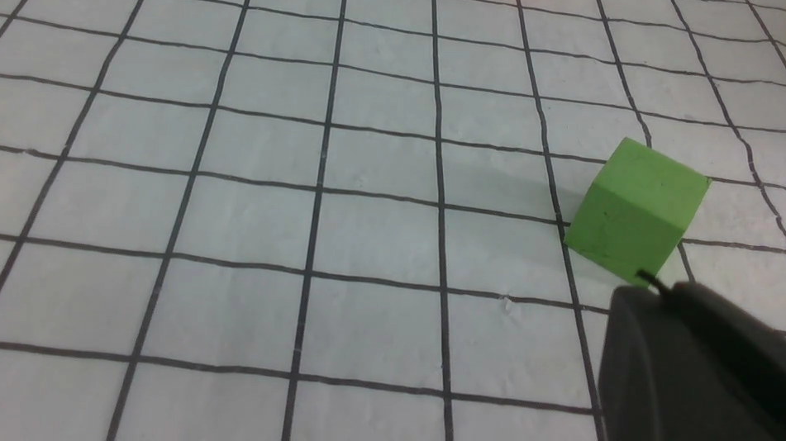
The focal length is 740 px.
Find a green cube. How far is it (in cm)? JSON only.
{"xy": [637, 210], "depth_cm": 26.5}
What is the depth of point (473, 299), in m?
0.267
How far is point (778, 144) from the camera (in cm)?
36.6
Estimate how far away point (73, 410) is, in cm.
21.7
